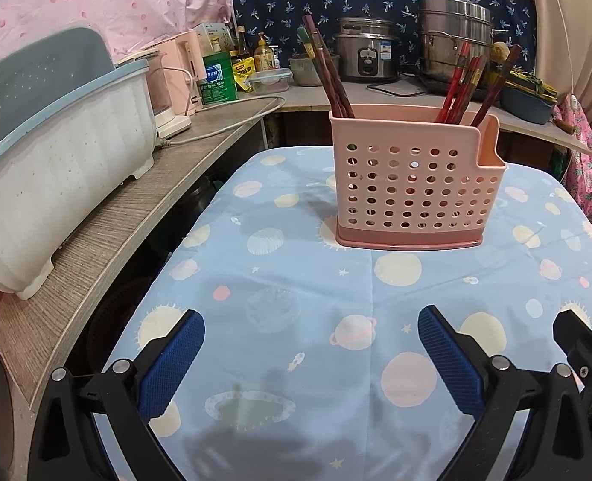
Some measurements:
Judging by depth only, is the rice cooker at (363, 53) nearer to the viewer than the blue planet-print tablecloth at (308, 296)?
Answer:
No
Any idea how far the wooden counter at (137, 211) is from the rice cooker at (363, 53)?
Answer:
The distance separating the wooden counter at (137, 211) and the rice cooker at (363, 53) is roughly 86.0 centimetres.
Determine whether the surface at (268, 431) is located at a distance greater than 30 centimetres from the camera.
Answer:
No
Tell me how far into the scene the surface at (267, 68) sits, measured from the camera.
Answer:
The range from the camera to the surface at (267, 68) is 92.3 centimetres.
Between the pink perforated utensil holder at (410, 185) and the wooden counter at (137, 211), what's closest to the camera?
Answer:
From the camera's viewpoint, the closer of the pink perforated utensil holder at (410, 185) and the wooden counter at (137, 211) is the pink perforated utensil holder.
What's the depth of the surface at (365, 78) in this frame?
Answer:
In this image, the depth of the surface at (365, 78) is roughly 78.5 centimetres.
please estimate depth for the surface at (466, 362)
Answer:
Measured from the camera, the surface at (466, 362) is 6.5 centimetres away.
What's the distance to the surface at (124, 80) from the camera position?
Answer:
From the lens, the surface at (124, 80) is about 26.0 centimetres away.
